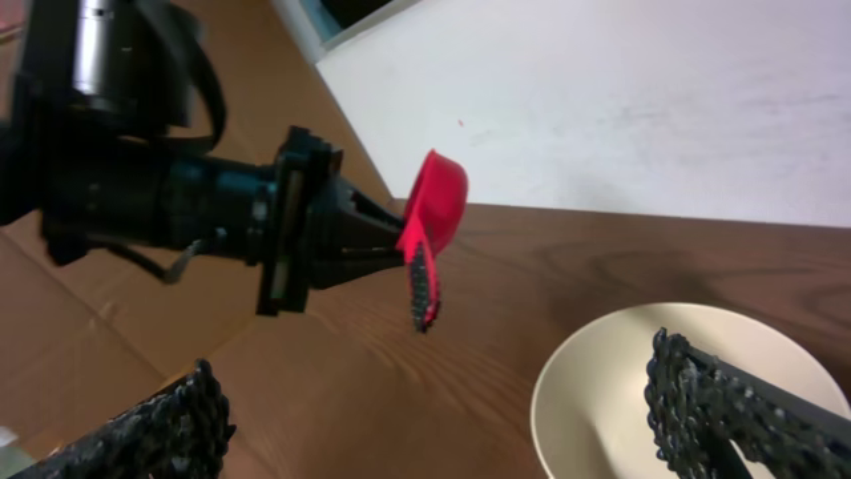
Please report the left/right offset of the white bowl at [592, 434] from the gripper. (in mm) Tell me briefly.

Looks like 128 millimetres right.

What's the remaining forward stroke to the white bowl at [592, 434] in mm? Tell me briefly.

It's 162 millimetres.

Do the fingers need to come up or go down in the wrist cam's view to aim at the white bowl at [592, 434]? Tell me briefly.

The answer is down.

